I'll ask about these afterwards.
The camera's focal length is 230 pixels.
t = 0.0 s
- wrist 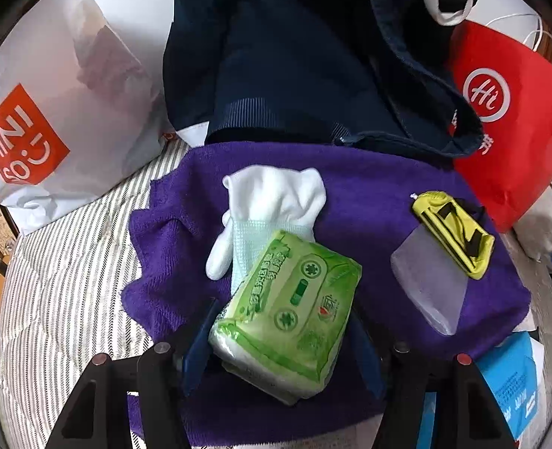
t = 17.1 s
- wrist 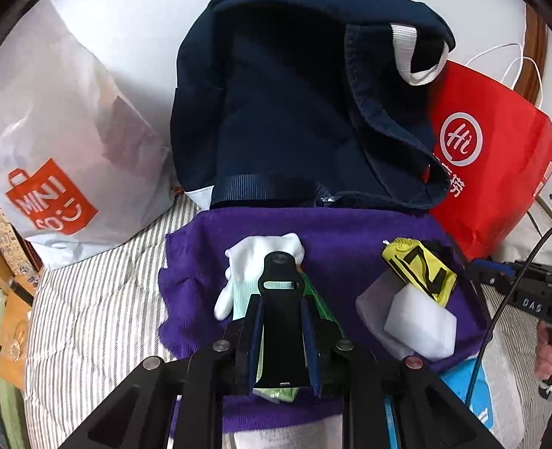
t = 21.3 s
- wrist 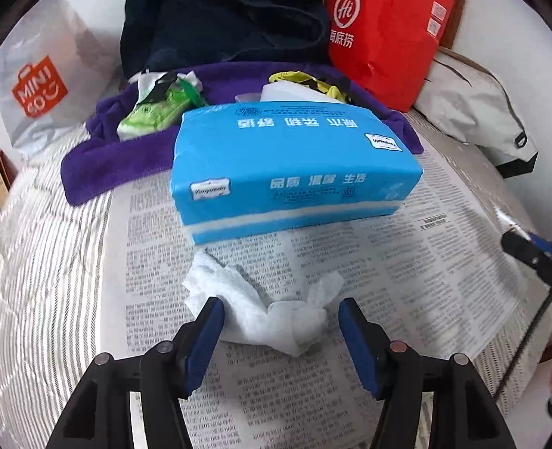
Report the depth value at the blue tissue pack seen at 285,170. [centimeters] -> Approximately 11.2 cm
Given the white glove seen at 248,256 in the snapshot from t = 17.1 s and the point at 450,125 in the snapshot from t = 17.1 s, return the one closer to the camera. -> The white glove seen at 248,256 in the snapshot from t = 17.1 s
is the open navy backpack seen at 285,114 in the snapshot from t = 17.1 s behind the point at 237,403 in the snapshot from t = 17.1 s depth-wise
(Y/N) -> Y
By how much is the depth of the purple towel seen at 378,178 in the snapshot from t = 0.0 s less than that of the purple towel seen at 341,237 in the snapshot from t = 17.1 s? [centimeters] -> 5.4 cm
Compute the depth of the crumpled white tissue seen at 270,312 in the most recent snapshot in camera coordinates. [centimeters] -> Approximately 10.7 cm
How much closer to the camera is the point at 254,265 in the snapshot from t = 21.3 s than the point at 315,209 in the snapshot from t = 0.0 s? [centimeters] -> 2.2 cm
